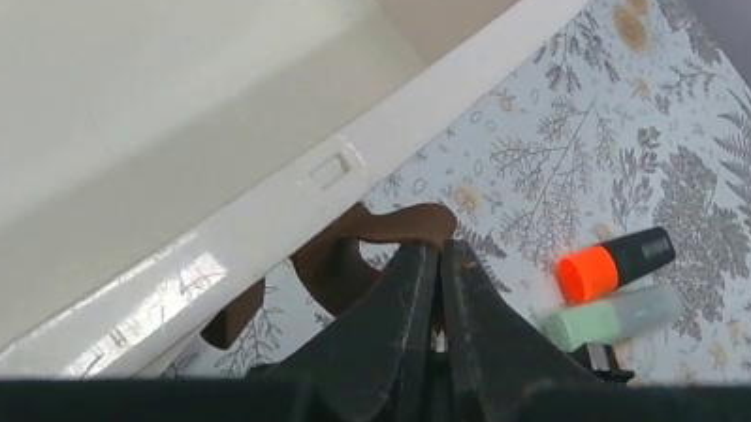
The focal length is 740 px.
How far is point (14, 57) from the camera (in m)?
0.199
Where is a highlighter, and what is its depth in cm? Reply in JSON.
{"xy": [597, 270], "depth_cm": 40.6}
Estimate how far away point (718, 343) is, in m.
0.480
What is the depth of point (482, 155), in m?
0.408
